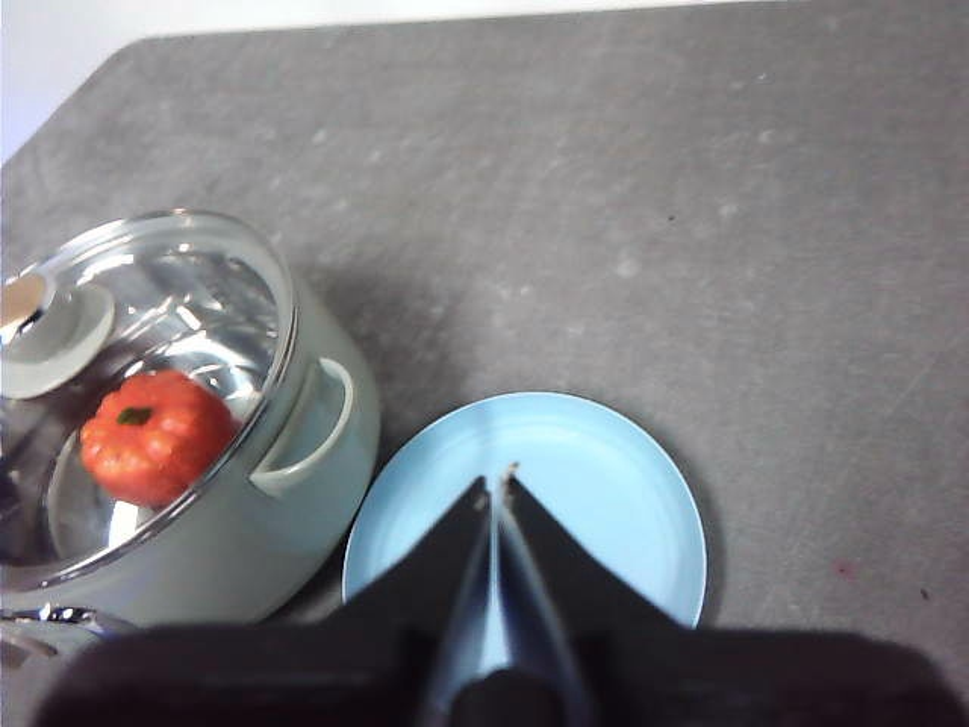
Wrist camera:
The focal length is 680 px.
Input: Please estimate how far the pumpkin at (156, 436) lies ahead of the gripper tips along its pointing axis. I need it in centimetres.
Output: 21.8 cm
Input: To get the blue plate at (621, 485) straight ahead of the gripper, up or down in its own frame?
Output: down
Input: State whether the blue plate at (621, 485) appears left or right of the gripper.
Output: right
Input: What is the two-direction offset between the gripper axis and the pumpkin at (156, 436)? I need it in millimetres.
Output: left by 184 mm; down by 101 mm
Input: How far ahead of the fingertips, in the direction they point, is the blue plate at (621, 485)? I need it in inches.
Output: 9.0 in
